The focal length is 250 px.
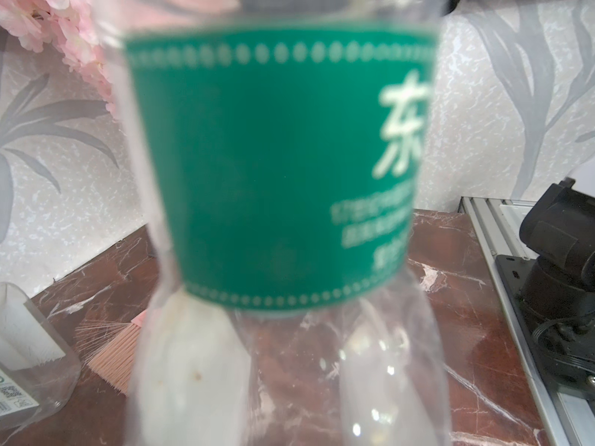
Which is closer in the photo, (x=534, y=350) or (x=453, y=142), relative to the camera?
(x=534, y=350)

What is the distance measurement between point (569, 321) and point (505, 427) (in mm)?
144

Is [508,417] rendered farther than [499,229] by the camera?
No

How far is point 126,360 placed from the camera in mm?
304

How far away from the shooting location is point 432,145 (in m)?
0.568

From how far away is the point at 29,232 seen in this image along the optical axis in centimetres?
44.2

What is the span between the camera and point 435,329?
0.322 meters

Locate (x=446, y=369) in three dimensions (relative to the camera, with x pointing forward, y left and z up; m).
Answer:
(0.281, -0.165, -0.153)

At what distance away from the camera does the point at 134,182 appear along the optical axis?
2.038 ft

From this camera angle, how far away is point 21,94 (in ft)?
1.366

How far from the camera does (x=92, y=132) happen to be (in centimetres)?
52.3

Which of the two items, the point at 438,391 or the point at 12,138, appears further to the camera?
the point at 12,138

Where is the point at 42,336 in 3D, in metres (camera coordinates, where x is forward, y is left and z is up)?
(0.258, 0.270, -0.113)

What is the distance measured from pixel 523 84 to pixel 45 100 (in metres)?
0.880

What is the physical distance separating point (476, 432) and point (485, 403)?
32mm

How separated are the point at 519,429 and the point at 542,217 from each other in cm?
19.8

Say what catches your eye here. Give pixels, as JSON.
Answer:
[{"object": "green-labelled bottle", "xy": [276, 173]}]

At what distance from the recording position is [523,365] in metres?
0.280
